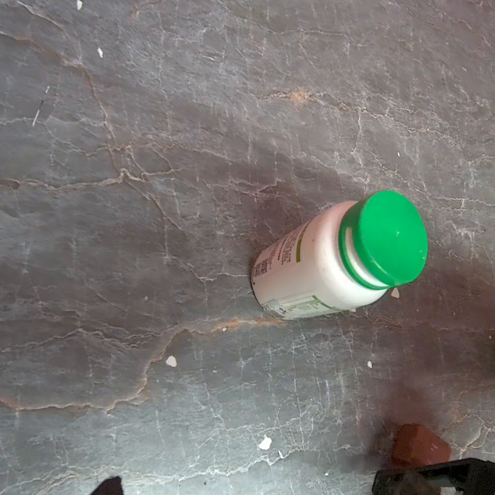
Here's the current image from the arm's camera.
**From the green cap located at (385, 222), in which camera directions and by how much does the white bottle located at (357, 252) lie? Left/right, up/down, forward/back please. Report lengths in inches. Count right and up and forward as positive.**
(-0.5, -0.5, -0.1)

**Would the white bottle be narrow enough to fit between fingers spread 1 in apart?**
no

